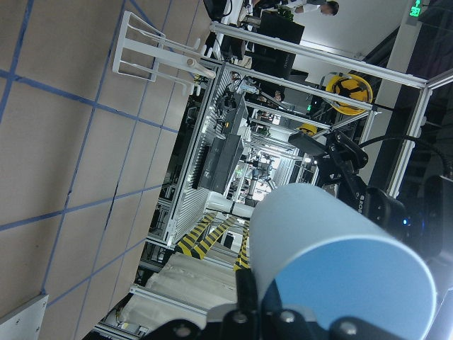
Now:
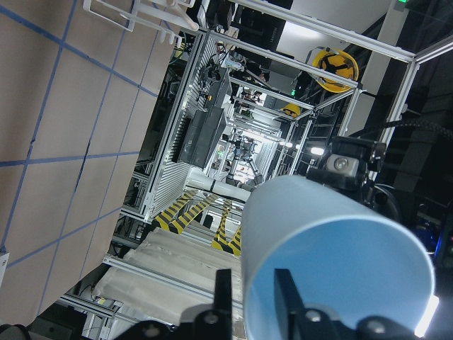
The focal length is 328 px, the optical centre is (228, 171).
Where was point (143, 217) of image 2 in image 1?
[166, 243]
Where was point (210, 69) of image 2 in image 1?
[226, 98]
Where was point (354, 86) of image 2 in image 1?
[368, 109]
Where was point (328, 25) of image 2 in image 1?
[339, 58]
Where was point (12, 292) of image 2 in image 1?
[50, 330]
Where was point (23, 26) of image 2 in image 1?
[62, 98]
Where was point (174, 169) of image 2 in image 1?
[194, 195]
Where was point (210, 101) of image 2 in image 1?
[227, 128]
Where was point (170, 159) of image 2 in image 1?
[191, 186]
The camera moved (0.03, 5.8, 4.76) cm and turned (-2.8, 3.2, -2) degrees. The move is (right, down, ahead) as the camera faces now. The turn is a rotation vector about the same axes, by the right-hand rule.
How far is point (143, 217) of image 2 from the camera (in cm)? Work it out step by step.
Same point in image 1: (166, 243)
Lens distortion: small
With the camera's turn undone = (166, 243) rotated by (2.8, -3.2, 2) degrees = (145, 225)
Disparity in y = 225 - 217 = 8 px, too small to triangulate
Depth by eye: about 197.9 cm
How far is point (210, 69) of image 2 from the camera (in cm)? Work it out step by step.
Same point in image 1: (226, 98)
Lens distortion: small
With the camera's turn undone = (226, 98) rotated by (2.8, -3.2, 2) degrees = (210, 80)
Disparity in y = 80 - 69 = 11 px
Pixels from centre = 80 - 171 = -91 px
Depth = (focal length * move down - pixels from centre * move ahead) / disparity = (328 * 5.8 - (-91) * 4.76) / 11 = (1902.4 - (-433.16)) / 11 = 2335.56 / 11 = 212.3 cm
